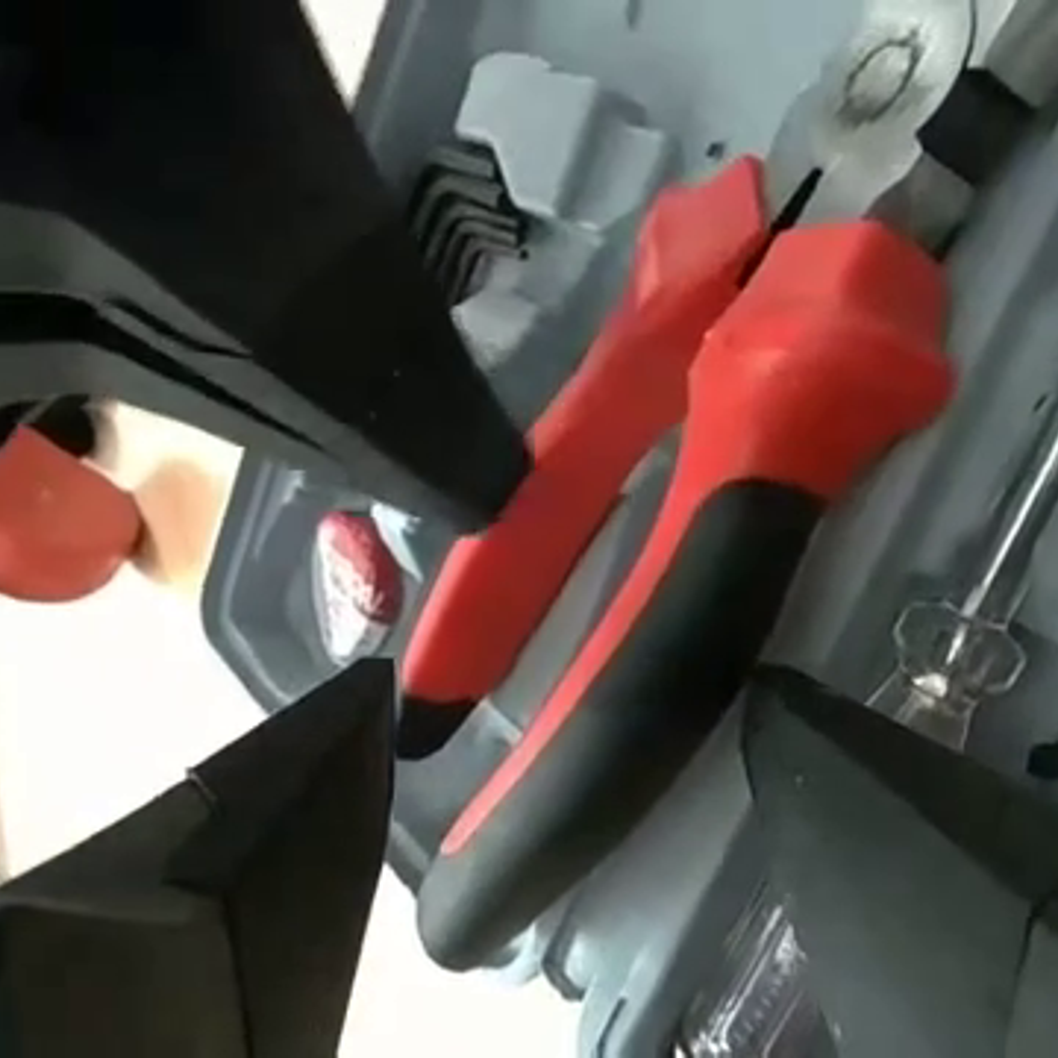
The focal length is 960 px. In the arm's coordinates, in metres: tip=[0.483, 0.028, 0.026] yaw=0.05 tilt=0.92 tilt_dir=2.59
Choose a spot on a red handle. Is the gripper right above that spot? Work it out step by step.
Red handle: pixel (824, 371)
Where the gripper would land: (583, 703)
Gap right in the picture: about 0.031 m
Gap up in the picture: about 0.033 m
Picture right, in the arm's axes = (cos(yaw), sin(yaw)) = (cos(0.05), sin(0.05)) = (0.999, 0.050)
Picture up, in the arm's axes = (-sin(yaw), cos(yaw)) = (-0.050, 0.999)
Move = gap right * picture right + gap up * picture up = 0.031 * (0.999, 0.050) + 0.033 * (-0.050, 0.999) = (0.029, 0.035) m
Target = tip + move = (0.483, 0.028) + (0.029, 0.035) = (0.512, 0.063) m
Distance to move = sqrt(0.029^2 + 0.035^2) = 0.045 m
Lined up (within 0.02 m)? 0.045 >= 0.02, so no
